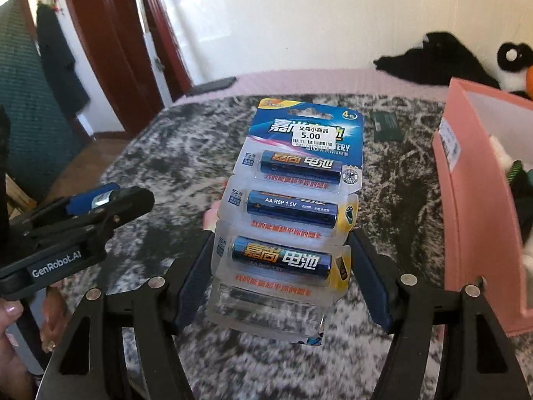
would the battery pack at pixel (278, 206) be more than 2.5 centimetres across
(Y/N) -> N
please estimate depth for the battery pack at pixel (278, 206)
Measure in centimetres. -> 12.4 centimetres
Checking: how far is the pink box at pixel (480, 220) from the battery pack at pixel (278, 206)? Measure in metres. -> 0.190 metres
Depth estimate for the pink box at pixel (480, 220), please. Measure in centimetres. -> 15.7 centimetres
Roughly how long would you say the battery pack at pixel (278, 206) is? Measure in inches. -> 1.9 inches
